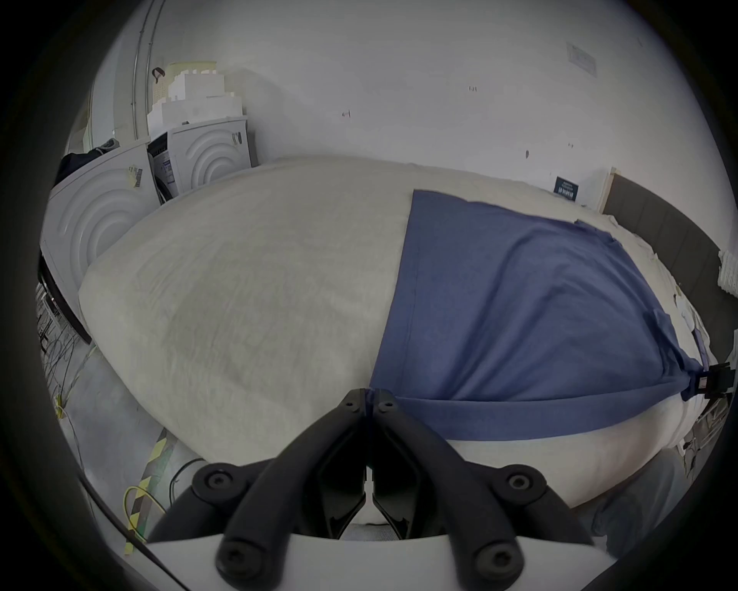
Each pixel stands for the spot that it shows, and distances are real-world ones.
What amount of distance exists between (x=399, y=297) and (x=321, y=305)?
7.3 centimetres

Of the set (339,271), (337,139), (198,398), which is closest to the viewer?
(198,398)

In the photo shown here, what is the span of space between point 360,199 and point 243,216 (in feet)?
0.775

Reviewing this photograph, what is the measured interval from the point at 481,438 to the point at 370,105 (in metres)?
1.295

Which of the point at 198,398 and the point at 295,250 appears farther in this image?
the point at 295,250

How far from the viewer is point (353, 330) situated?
17.6 cm

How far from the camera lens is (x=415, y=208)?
1.195 ft

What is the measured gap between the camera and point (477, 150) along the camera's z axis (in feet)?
2.834

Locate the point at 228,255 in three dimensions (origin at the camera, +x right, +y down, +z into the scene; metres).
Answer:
(-0.197, -0.057, 0.260)

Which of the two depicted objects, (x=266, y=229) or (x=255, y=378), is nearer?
(x=255, y=378)

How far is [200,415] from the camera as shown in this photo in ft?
0.370

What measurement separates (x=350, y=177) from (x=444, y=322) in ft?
1.789

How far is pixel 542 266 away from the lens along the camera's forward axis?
0.817 ft

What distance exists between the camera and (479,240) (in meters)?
0.286

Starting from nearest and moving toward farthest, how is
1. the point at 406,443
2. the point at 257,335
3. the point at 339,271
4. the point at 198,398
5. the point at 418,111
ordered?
the point at 406,443 < the point at 198,398 < the point at 257,335 < the point at 339,271 < the point at 418,111

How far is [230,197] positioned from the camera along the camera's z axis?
1.560 feet

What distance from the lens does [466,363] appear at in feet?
0.513

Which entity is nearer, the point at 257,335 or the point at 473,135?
the point at 257,335

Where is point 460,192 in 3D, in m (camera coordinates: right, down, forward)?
(0.233, -0.265, 0.488)

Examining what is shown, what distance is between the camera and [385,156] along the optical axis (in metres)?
1.007

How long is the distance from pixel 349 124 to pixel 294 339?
121.6 centimetres

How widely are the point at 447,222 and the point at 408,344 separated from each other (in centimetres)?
24.1

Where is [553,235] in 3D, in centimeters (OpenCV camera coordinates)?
(36.8, -12.1, 32.4)
